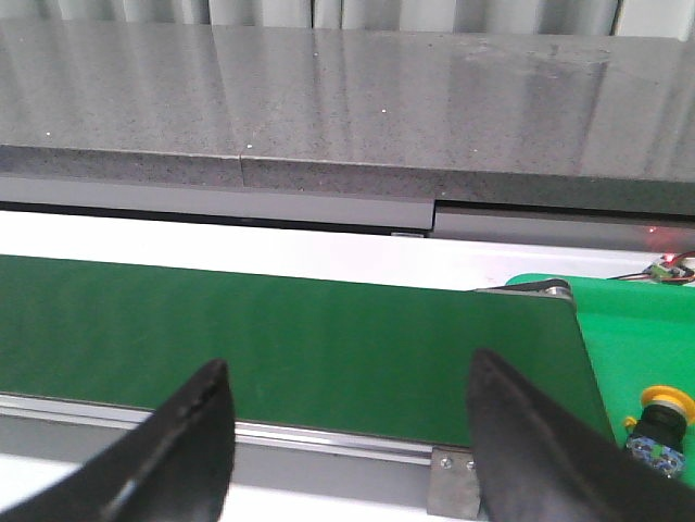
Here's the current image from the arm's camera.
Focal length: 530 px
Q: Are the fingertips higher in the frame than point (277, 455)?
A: Yes.
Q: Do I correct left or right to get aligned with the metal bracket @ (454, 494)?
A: Looks like right.
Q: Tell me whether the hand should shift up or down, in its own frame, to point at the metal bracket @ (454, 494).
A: It's down in the gripper's frame.
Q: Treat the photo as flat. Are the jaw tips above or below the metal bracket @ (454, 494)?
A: The jaw tips appear above the metal bracket @ (454, 494) in the photo.
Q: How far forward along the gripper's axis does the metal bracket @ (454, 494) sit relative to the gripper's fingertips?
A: 0.165 m from the fingertips.
